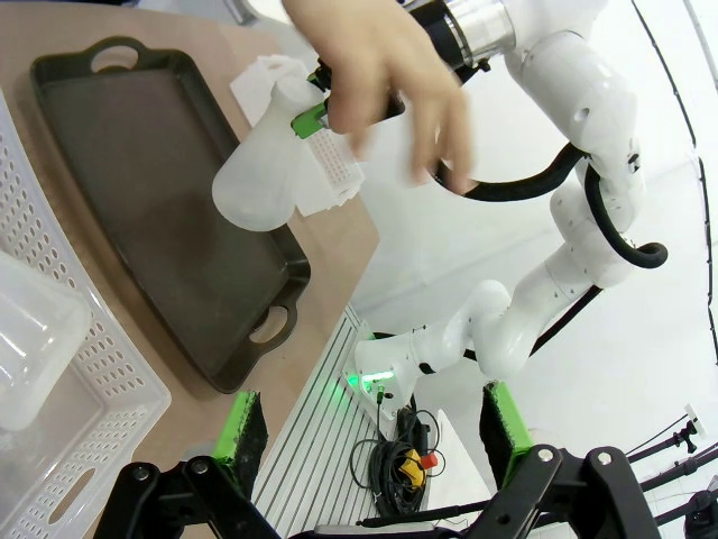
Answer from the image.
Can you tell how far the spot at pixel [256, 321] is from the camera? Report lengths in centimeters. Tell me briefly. 48.7 centimeters, roughly.
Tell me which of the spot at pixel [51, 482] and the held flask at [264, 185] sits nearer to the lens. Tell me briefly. Should be the spot at pixel [51, 482].
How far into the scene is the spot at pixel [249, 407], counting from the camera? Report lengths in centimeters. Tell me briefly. Approximately 11.6 centimeters.
